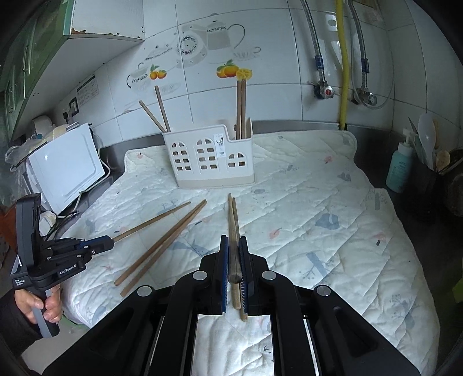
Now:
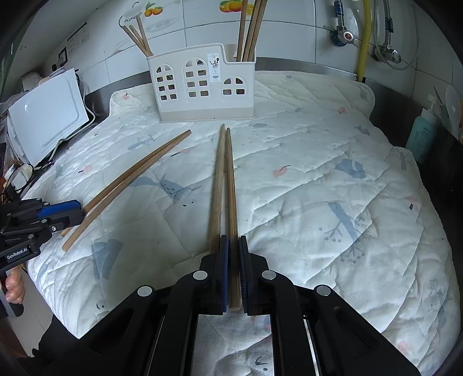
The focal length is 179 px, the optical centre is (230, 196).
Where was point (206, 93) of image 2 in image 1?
[215, 166]
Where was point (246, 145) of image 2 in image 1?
[249, 213]
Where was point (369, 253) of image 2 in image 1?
[334, 283]
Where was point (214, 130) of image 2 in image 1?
[224, 198]
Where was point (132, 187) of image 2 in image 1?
[170, 250]
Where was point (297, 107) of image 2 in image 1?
[289, 164]
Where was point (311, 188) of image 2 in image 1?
[296, 243]
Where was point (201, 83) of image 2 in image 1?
[210, 158]
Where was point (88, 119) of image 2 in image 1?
[104, 173]
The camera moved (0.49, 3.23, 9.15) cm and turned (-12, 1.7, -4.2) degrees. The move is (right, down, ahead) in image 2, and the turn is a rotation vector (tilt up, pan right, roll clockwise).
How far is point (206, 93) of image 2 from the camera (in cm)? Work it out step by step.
Same point in image 1: (215, 166)
Lens distortion: too large to triangulate
Depth ~ 26.9 cm
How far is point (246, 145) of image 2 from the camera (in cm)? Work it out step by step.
Same point in image 1: (249, 213)
Lens distortion: small
Without the rotation = (249, 213) rotated by (12, -1.7, 4.2) degrees = (244, 177)
Shift in y = 177 - 145 = 32 px
Pixels from centre = 177 - 196 = -19 px
Depth = (focal length * move down - pixels from centre * move ahead) / shift = (179 * 3.23 - (-19) * 9.15) / 32 = (578.17 - (-173.85)) / 32 = 752.02 / 32 = 23.5 cm
